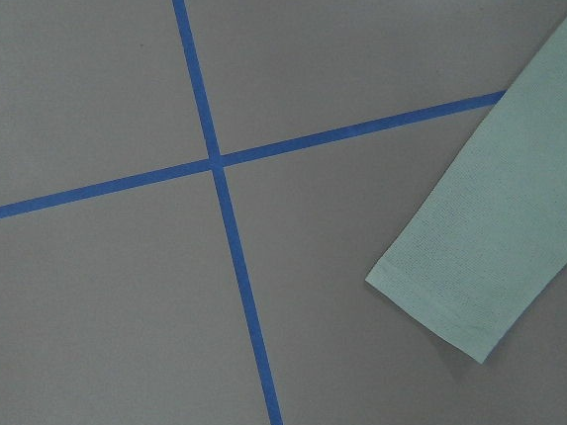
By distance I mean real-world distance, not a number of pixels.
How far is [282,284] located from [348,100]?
0.547 feet

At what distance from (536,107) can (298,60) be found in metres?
0.21

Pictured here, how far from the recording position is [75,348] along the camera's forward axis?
15.02 inches

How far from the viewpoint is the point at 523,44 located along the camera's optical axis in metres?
0.40

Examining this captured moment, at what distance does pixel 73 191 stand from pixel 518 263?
0.38 m

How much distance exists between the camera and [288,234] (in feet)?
1.27

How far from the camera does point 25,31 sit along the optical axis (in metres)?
0.39

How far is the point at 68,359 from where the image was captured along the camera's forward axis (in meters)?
0.38

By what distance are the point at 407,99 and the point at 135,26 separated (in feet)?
0.79

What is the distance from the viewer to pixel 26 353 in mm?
381

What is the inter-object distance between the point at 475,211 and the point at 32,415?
16.01 inches

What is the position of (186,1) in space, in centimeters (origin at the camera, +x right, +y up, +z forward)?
(-8.3, 18.1, 39.6)

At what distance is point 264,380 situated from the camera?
38.3 cm

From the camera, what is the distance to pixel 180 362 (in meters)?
0.38

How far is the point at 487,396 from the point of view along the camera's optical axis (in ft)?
1.26

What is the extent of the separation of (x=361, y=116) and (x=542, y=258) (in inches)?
7.70

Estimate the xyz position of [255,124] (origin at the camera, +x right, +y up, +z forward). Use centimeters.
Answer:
(-2.4, 7.5, 39.2)

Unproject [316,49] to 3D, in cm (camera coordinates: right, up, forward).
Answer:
(2.8, 14.0, 39.6)
